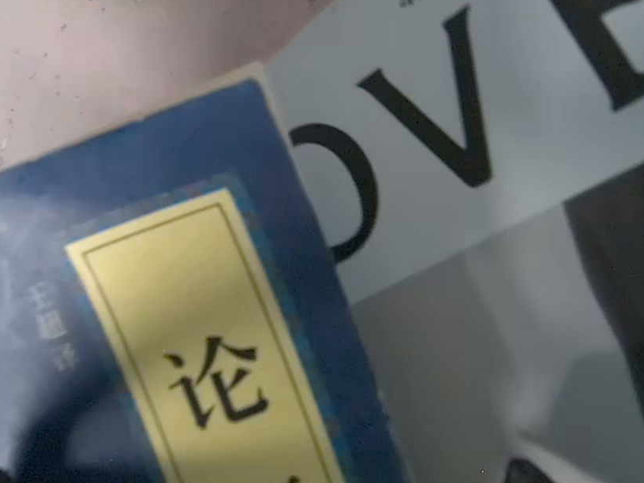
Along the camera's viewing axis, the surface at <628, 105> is ten centimetres out.
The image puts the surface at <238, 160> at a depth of eight centimetres.
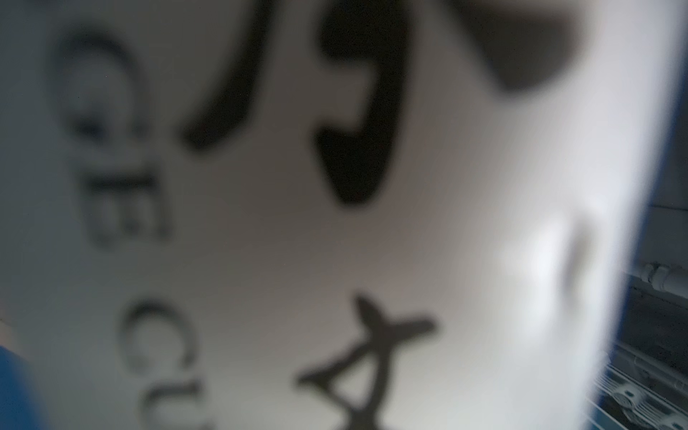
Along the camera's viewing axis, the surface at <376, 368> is five centimetres out.
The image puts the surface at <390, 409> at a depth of seven centimetres.
